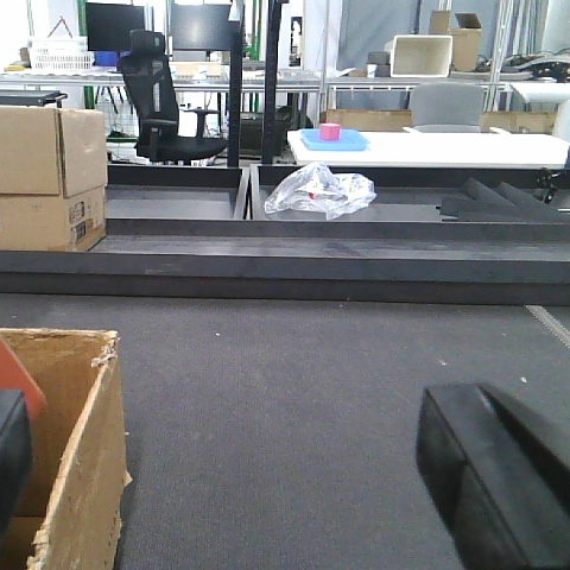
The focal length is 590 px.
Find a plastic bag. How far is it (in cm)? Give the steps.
Position in the image: (314, 189)
Edge pixels: (278, 185), (375, 197)
Apparent size = sqrt((375 - 278)^2 + (197 - 185)^2) = 98 px
Real size ≈ 26.9 cm
Depth = focal length * real size / apparent size = 590 * 26.9 / 98 = 161.9 cm
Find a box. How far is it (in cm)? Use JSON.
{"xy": [65, 525], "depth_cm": 31.3}
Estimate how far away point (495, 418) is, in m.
0.093
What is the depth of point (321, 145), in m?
2.207
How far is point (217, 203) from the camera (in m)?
1.603
